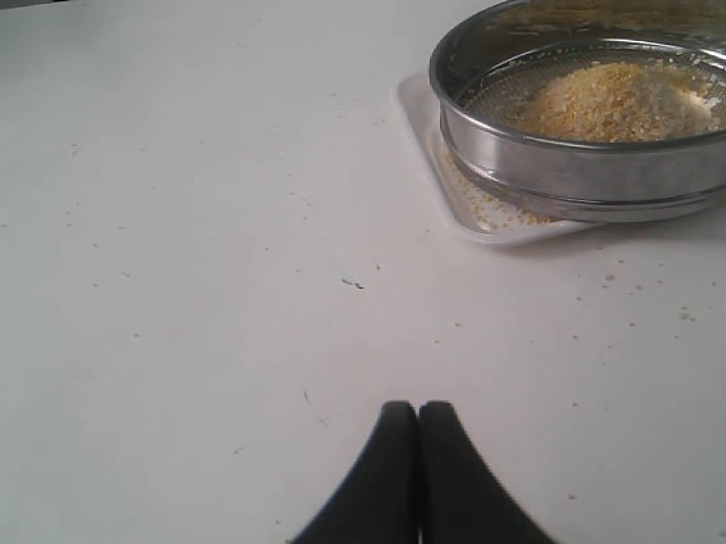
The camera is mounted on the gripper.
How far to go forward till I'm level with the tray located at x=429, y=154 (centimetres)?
29.6 centimetres
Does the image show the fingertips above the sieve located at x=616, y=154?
no
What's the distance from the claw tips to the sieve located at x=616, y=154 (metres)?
0.209 metres
